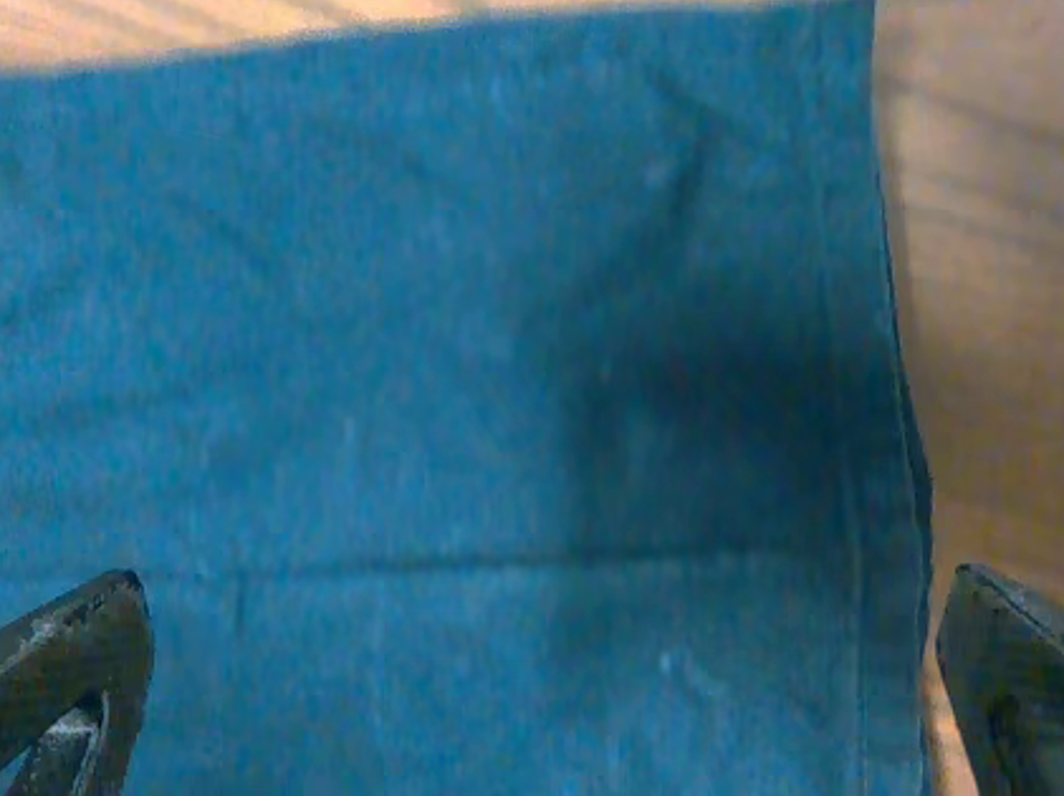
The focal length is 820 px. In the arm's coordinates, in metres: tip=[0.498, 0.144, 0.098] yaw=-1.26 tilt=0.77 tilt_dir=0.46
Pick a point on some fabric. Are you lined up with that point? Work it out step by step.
Fabric: pixel (370, 332)
Spot straight below the gripper: (602, 627)
Error right in the image ≈ -0.062 m
Error up in the image ≈ 0.076 m
Image right, in the arm's axes = (cos(yaw), sin(yaw)) = (cos(-1.26), sin(-1.26)) = (0.306, -0.952)
Image up, in the arm's axes = (-sin(yaw), cos(yaw)) = (0.952, 0.306)
Move = error right × image right + error up × image up = -0.062 × (0.306, -0.952) + 0.076 × (0.952, 0.306) = (0.053, 0.082) m
New position = tip + move = (0.498, 0.144) + (0.053, 0.082) = (0.551, 0.226) m
Distance to move = √(0.053² + 0.082²) = 0.098 m
Lined up (within 0.02 m)? 0.098 ≥ 0.02, so no
